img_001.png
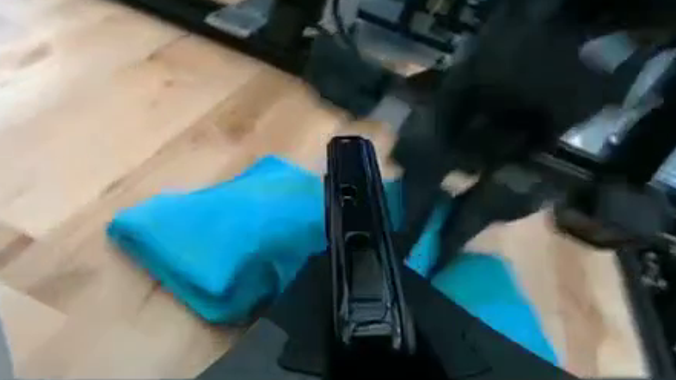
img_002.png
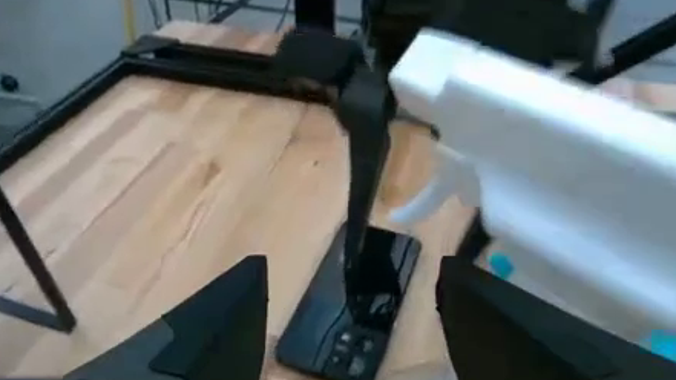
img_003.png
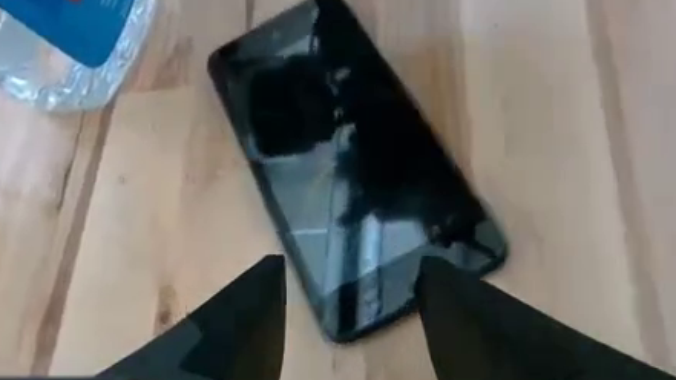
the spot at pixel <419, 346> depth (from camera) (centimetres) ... 17.8
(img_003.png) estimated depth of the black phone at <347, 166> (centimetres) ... 20.6
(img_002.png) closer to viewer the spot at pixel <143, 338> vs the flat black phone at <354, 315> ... spot at pixel <143, 338>
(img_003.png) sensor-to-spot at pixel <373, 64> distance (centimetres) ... 22.1
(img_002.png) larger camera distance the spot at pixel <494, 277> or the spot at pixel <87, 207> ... spot at pixel <87, 207>
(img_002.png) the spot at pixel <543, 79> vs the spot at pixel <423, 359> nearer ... spot at pixel <543, 79>
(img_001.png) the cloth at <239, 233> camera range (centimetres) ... 27.2
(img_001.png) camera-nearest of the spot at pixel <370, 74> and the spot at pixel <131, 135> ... spot at pixel <370, 74>
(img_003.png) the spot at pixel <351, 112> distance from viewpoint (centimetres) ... 21.5
